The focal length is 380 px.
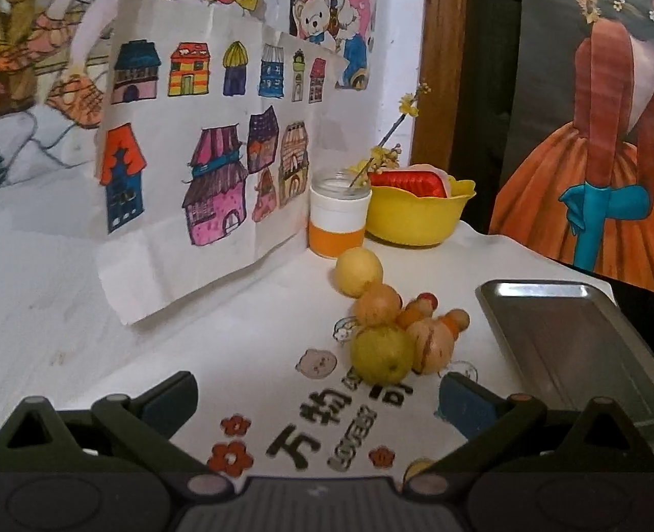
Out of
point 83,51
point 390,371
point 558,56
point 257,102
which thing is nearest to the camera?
point 83,51

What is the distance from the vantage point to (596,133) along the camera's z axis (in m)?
0.670

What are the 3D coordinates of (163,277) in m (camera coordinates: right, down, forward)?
(-0.139, 0.009, 0.301)

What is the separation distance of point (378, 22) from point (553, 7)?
458mm

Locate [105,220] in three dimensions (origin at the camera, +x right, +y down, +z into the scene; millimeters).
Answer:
(-164, -36, 245)

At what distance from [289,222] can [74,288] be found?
0.290 meters

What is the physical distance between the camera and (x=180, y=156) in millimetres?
288

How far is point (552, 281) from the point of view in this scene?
466mm

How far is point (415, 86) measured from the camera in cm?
63.6

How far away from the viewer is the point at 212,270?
1.165 ft

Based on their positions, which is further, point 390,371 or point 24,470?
point 390,371

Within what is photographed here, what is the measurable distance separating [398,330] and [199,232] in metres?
0.198

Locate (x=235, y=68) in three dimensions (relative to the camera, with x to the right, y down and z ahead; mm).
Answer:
(-81, -180, 303)

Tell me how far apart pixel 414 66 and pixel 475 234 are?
334 mm

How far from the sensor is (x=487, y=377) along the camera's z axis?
32.1cm

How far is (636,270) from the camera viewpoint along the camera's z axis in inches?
28.58

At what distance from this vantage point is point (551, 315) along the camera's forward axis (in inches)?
16.46

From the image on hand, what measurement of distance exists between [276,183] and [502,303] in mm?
313

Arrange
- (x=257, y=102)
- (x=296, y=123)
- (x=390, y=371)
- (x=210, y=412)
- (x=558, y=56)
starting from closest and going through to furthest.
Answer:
(x=210, y=412) < (x=390, y=371) < (x=257, y=102) < (x=296, y=123) < (x=558, y=56)

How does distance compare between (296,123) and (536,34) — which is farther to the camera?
(536,34)

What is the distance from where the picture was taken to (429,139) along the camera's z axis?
660 mm

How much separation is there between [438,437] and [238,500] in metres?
0.242

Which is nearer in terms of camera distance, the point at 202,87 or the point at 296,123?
the point at 202,87
